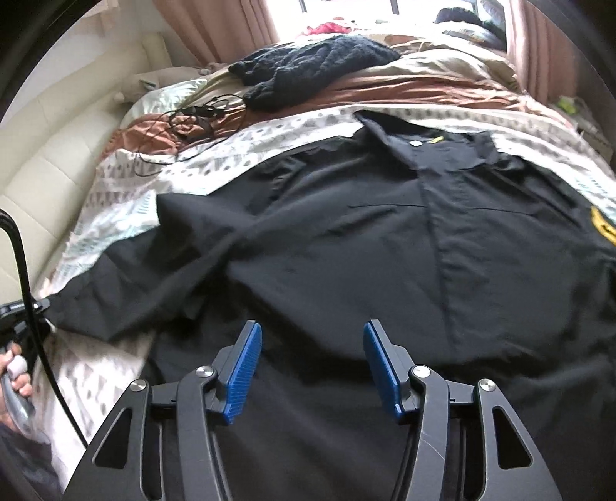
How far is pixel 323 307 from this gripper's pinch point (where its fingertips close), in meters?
0.060

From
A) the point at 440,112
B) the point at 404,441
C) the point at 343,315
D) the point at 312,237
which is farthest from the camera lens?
the point at 440,112

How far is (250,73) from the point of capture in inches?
23.96

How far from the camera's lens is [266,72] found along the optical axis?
593mm

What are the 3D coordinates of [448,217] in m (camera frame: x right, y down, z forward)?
(0.144, -0.050, 0.214)

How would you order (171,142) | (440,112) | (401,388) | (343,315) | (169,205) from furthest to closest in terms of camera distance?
1. (171,142)
2. (440,112)
3. (169,205)
4. (343,315)
5. (401,388)

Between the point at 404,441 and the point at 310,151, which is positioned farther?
the point at 310,151

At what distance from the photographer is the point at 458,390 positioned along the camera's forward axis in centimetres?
6.4

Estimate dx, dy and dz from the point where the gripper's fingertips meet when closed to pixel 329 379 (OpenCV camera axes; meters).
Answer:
(0.012, 0.047, 0.030)

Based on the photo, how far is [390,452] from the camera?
0.369ft

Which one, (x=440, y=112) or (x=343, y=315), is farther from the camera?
(x=440, y=112)

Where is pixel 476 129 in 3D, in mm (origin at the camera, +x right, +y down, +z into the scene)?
(331, -273, 329)

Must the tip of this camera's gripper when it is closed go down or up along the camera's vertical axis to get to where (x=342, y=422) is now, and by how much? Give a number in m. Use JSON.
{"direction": "down", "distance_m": 0.071}

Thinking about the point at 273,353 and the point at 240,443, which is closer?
the point at 240,443

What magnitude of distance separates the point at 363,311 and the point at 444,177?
0.679 feet

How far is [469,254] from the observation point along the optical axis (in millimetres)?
184

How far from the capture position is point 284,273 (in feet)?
0.703

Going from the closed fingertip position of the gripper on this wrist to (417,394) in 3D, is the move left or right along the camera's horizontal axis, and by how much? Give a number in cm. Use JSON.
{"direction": "right", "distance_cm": 3.5}

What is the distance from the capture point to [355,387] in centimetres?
15.1

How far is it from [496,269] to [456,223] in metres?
0.065

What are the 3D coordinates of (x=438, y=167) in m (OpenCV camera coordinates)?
(0.170, -0.131, 0.264)

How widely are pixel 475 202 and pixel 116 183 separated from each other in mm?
840

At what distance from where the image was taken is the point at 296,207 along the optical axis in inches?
10.19

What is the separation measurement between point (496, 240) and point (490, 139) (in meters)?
0.220

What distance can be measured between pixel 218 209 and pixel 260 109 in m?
0.412

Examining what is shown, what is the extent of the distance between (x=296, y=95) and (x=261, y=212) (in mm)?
411

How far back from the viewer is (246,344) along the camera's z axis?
3.78 inches
